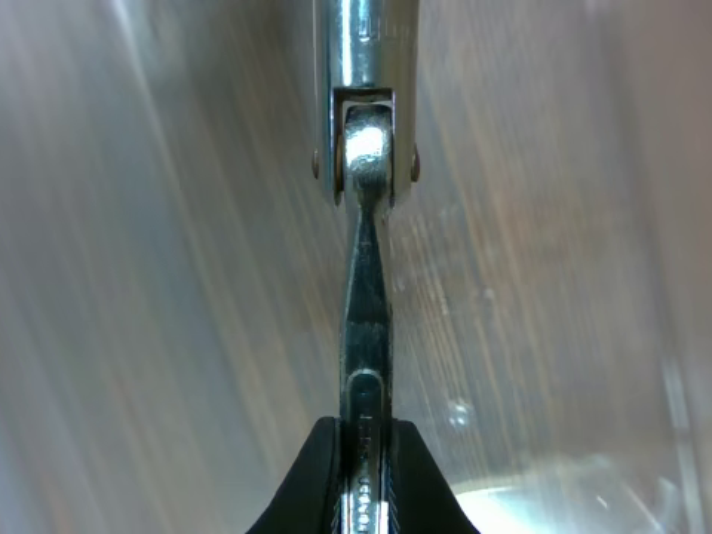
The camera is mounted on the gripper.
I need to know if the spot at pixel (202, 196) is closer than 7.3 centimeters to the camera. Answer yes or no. no
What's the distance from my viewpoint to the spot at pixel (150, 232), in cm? 18.2
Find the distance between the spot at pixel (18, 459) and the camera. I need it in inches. 7.9
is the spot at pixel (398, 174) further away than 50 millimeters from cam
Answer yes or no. yes
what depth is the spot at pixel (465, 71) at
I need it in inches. 6.6
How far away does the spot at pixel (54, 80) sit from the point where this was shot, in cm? 17.5
